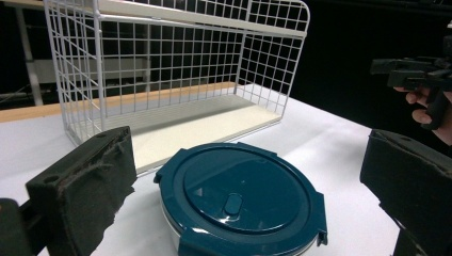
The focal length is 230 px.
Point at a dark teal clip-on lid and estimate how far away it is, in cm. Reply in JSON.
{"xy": [243, 205], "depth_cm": 19.0}
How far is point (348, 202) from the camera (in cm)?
32.3
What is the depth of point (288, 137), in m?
0.479
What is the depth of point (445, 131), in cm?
36.1
